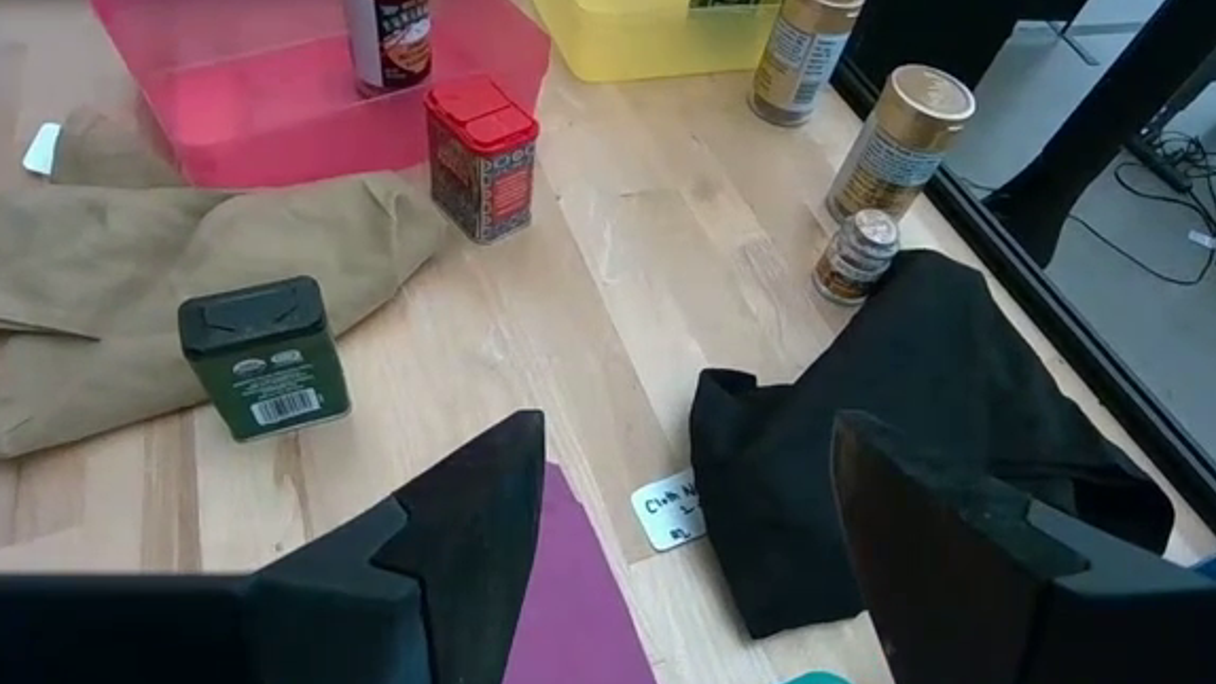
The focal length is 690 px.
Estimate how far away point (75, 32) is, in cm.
51.2
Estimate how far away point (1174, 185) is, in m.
2.25
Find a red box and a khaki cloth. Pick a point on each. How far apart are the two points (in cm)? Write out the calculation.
Red box: at (479, 155), depth ≈ 39.5 cm
Khaki cloth: at (68, 335), depth ≈ 35.4 cm
Difference in the image plane ≈ 23.0 cm
Depth difference = 39.5 - 35.4 = 4.1 cm
Straight-line distance = sqrt(difference in the image plane^2 + depth difference^2) = sqrt(23.0^2 + 4.1^2) = 23.4 cm
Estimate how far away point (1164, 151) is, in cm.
236.3
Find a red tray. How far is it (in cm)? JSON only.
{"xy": [153, 28], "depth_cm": 47.7}
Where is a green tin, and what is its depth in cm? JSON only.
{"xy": [261, 356], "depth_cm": 30.3}
